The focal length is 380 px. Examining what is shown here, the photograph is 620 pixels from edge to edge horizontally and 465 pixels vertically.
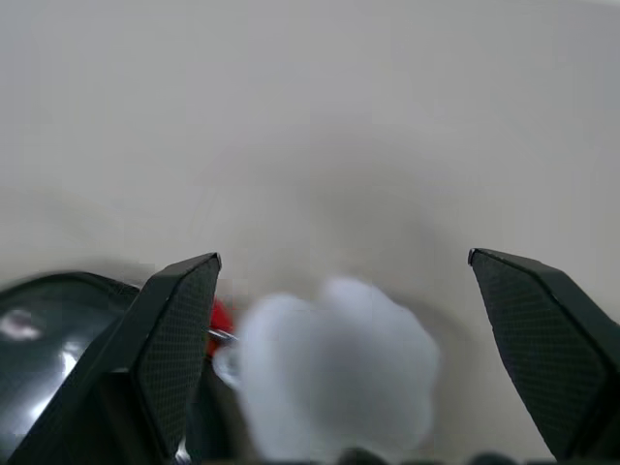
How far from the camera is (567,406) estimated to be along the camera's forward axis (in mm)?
66

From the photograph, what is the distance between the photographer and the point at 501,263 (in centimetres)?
9.0

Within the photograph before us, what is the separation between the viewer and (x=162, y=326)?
0.07m

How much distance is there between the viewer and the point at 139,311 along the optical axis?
6.9 cm

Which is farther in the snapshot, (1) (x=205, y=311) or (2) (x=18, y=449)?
(1) (x=205, y=311)

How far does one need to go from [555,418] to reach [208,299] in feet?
0.25

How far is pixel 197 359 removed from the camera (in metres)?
0.08

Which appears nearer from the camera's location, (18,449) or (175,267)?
(18,449)

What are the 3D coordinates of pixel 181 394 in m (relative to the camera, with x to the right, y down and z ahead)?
(-0.024, 0.031, 0.073)

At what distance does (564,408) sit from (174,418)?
0.228ft

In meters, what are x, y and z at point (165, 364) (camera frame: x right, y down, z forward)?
(-0.025, 0.023, 0.067)

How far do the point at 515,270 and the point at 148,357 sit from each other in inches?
2.95

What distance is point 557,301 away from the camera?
69mm

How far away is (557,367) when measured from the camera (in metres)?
0.07

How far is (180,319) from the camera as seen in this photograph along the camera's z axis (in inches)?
2.94

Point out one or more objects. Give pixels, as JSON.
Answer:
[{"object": "white fluffy tag", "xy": [328, 358]}]
